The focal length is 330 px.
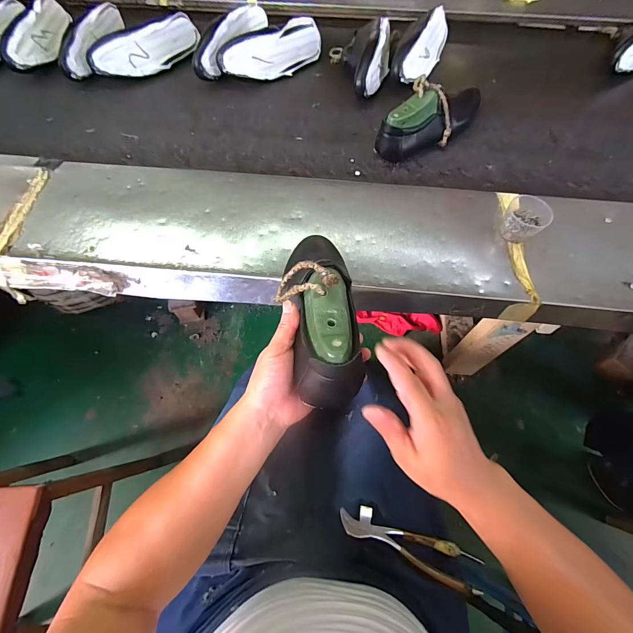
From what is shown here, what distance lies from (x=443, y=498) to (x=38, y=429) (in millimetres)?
1290

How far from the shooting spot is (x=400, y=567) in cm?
44.7

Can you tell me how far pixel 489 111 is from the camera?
757 millimetres

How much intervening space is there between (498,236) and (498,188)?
0.169 m

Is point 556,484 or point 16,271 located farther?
point 556,484

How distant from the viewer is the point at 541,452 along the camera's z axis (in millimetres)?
1089

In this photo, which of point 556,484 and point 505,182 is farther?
point 556,484

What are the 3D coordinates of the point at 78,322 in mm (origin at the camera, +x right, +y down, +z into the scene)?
(-892, 22, 1246)

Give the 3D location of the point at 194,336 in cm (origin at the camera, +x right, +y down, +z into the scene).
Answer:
(-44.6, 7.2, 121.3)

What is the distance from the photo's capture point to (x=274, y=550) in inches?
18.10

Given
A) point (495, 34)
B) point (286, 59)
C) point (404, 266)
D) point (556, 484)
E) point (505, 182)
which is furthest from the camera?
point (556, 484)

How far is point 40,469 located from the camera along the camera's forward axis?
3.046 feet

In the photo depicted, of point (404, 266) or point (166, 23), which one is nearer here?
point (404, 266)

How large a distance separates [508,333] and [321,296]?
66.3 cm

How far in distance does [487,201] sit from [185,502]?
2.042ft

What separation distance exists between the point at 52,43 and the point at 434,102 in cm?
95.9

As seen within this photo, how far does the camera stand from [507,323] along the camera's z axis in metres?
0.783

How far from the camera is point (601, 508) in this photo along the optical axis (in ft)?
3.219

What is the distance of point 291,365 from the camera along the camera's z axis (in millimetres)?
351

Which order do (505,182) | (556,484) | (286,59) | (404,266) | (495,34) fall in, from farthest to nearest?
(556,484)
(495,34)
(286,59)
(505,182)
(404,266)

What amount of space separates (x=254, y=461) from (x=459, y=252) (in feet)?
1.396

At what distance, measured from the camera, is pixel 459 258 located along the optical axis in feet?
1.715

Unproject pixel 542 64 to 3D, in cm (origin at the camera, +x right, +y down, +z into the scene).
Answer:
(57.6, -64.2, 84.8)
